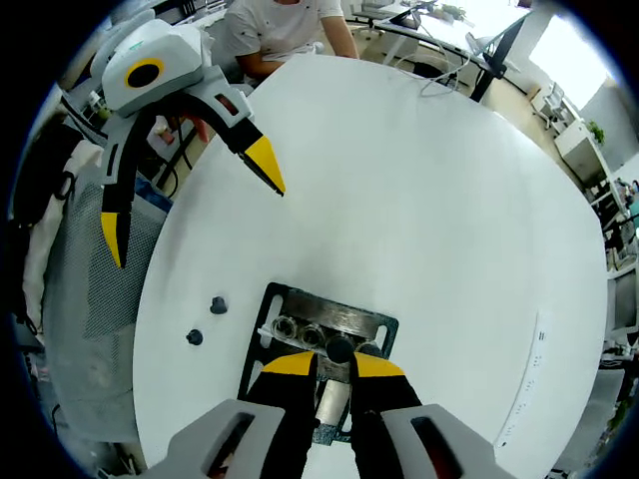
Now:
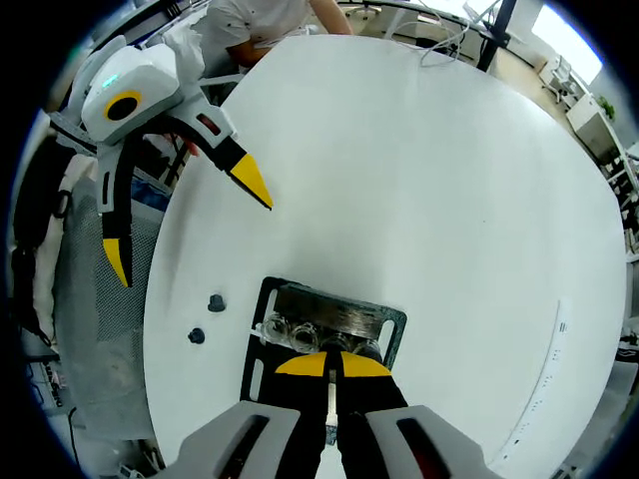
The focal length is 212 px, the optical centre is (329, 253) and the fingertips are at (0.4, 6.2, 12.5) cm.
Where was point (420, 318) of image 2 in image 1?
[411, 324]
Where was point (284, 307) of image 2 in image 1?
[292, 309]
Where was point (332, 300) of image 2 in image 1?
[335, 304]
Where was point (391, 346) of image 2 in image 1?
[385, 348]
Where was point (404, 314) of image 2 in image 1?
[396, 320]
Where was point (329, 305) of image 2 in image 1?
[333, 308]
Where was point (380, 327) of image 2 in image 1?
[376, 330]
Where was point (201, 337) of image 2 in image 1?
[199, 338]
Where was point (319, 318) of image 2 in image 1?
[324, 319]
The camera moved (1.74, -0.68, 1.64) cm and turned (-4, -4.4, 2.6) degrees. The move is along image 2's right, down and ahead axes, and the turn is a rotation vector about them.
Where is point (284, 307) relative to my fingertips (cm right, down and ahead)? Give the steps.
Same point in image 1: (292, 309)
Lens distortion: small
With the camera's turn undone = (292, 309) rotated by (4, 4.4, -2.6) degrees = (311, 294)
Disparity in x = 311 - 284 = 27 px
Pixels from centre = 311 - 329 = -18 px
Depth = (focal length · move right - pixels from centre · move ahead) / disparity = (212 · 1.74 - (-18) · 1.64) / 27 = (368.88 - (-29.52)) / 27 = 398.4 / 27 = 14.8 cm
Right of the camera ≈ -3.3 cm
Down from the camera ≈ 3.9 cm
From the fingertips = (right, down, depth) - fingertips = (-3.3, 3.9, 14.8) - (0.4, 6.2, 12.5) = (-3.7, -2.3, 2.3) cm
Between the fingers? no
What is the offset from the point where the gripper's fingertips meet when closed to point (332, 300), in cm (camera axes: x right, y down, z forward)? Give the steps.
Same point in image 1: (335, 304)
Lens distortion: small
With the camera's turn undone = (335, 304) rotated by (4, 4.4, -2.6) degrees = (353, 288)
Disparity in x = 353 - 332 = 21 px
Pixels from centre = 353 - 329 = 24 px
Depth = (focal length · move right - pixels from centre · move ahead) / disparity = (212 · 1.74 - 24 · 1.64) / 21 = (368.88 - 39.36) / 21 = 329.52 / 21 = 15.7 cm
Right of the camera = (x - centre x) · depth / focal length = (332 - 329) · 15.7 / 212 = 0.2 cm
Down from the camera = (y - centre y) · depth / focal length = (300 - 253) · 15.7 / 212 = 3.5 cm
From the fingertips = (right, down, depth) - fingertips = (0.2, 3.5, 15.7) - (0.4, 6.2, 12.5) = (-0.2, -2.7, 3.2) cm
Between the fingers? no
